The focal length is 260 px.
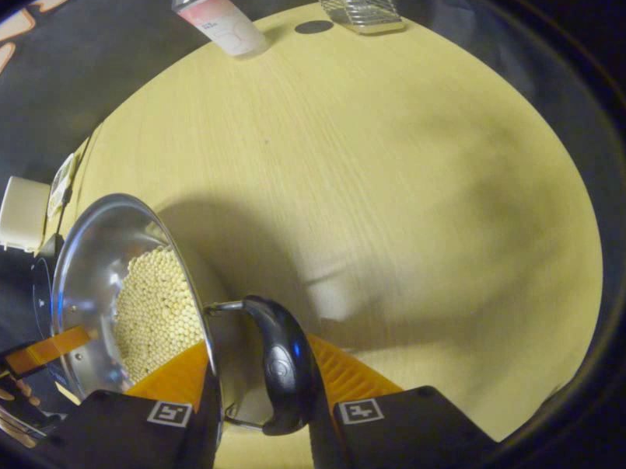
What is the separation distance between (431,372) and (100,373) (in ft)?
1.118

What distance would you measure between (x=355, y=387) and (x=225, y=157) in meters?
0.233

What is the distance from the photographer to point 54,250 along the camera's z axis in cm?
24.2

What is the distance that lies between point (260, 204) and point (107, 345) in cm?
26.6

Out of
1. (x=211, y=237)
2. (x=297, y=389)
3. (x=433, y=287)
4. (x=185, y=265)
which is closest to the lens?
(x=297, y=389)

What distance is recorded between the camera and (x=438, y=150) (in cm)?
16.6

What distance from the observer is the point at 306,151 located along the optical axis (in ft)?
0.650

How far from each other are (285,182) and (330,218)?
2.07 inches

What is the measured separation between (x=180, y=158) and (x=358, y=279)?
239mm

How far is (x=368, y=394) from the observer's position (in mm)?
76

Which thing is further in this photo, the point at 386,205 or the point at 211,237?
the point at 211,237

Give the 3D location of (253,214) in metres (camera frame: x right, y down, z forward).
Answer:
(-0.048, -0.019, 0.200)

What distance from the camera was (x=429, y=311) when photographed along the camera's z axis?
148 millimetres

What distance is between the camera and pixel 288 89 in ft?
0.720

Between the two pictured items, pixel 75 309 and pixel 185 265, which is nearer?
pixel 185 265

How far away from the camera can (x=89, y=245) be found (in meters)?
0.176

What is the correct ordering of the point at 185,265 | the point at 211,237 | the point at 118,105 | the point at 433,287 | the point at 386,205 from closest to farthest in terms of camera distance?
the point at 185,265 < the point at 433,287 < the point at 386,205 < the point at 211,237 < the point at 118,105

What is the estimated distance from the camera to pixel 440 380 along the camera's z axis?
132 mm

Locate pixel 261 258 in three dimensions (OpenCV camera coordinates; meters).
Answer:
(-0.040, 0.022, 0.191)

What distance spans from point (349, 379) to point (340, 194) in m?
0.139

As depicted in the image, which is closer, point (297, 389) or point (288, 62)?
point (297, 389)

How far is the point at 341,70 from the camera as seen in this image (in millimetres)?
206

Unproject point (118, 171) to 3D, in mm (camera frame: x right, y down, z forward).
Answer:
(-296, -118, 291)
